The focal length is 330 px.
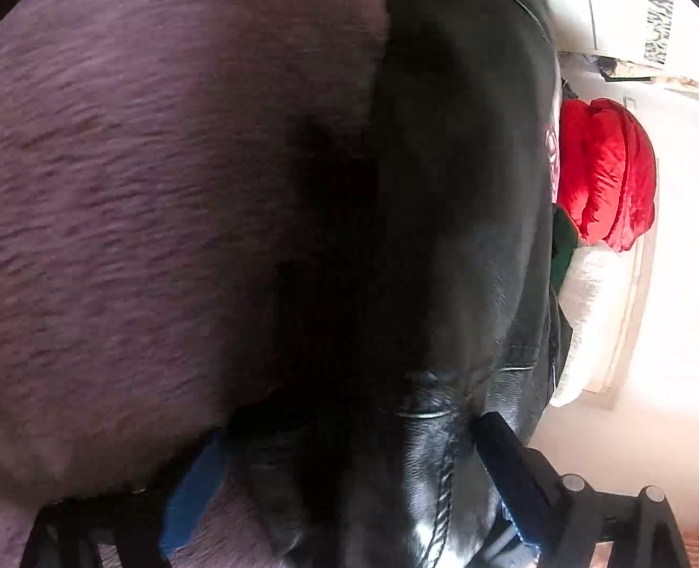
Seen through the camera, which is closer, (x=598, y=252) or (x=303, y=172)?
(x=303, y=172)

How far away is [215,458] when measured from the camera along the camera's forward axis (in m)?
0.08

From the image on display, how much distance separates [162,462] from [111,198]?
66 millimetres

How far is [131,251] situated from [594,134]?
45.77 inches

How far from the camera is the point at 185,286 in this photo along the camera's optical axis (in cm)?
6.9

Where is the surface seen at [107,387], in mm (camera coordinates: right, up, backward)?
(-53, -21, -54)

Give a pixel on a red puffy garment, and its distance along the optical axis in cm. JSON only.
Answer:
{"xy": [605, 170], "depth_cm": 70.0}

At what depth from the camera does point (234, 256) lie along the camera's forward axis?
3.13 inches

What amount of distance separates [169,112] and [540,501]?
12.6 centimetres

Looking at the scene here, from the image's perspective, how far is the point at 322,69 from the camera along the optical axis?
0.09m

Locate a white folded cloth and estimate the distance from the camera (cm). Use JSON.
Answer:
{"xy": [592, 313], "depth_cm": 37.5}

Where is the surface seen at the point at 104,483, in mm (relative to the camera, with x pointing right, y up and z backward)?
(-61, -46, -51)

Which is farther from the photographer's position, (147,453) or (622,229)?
(622,229)

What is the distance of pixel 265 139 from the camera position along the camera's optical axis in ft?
0.26

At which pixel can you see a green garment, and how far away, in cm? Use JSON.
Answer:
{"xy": [562, 249], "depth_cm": 39.2}

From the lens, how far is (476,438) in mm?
93

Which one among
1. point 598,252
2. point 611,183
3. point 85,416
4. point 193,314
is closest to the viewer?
point 85,416

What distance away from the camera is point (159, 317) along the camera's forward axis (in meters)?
0.06

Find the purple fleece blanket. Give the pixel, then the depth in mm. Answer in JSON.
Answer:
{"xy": [114, 201], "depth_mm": 52}

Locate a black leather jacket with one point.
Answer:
(459,228)

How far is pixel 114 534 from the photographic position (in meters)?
0.04

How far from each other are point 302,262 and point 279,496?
0.08m
